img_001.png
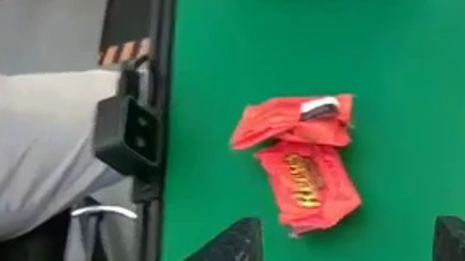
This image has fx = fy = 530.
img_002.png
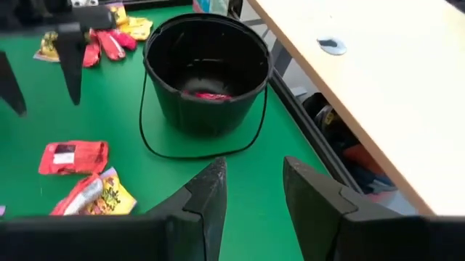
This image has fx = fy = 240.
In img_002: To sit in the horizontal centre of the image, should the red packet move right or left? Right.
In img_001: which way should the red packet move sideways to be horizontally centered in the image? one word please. Left.
